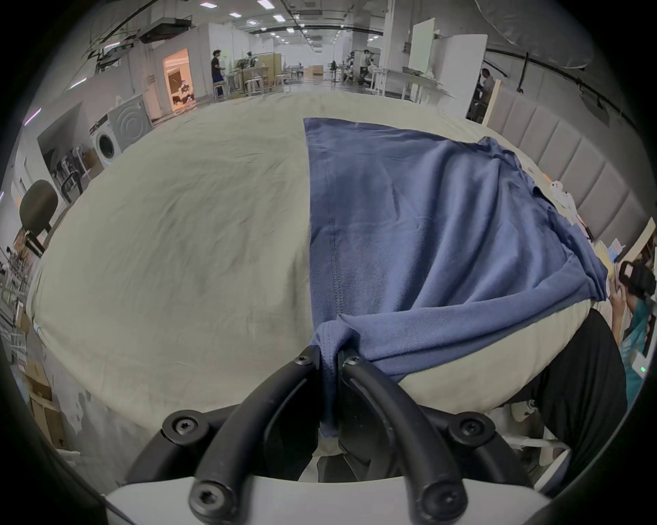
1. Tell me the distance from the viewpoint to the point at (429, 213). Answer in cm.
The depth is 17 centimeters.
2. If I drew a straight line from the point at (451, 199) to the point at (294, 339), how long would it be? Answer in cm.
Close to 22 centimeters.
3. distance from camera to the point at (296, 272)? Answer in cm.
It's roughly 13 centimeters from the lens.
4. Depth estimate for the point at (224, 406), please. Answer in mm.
Depth: 78 millimeters.
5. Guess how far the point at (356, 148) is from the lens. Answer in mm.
Depth: 239 millimeters.
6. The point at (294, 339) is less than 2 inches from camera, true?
nope
